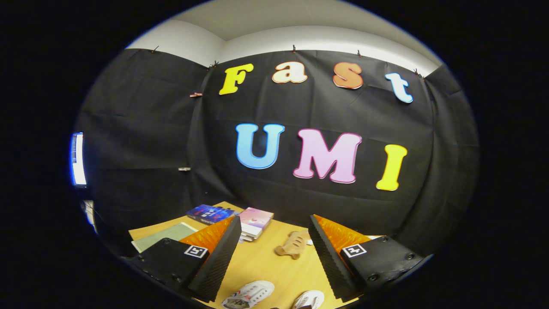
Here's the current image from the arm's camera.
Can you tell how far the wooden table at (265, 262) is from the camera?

Roughly 42.3 cm.

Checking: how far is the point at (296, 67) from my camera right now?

The point at (296, 67) sits about 74.1 cm away.

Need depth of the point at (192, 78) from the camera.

It's 91.5 cm away.

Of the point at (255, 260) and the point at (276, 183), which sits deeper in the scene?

I'd go with the point at (276, 183).

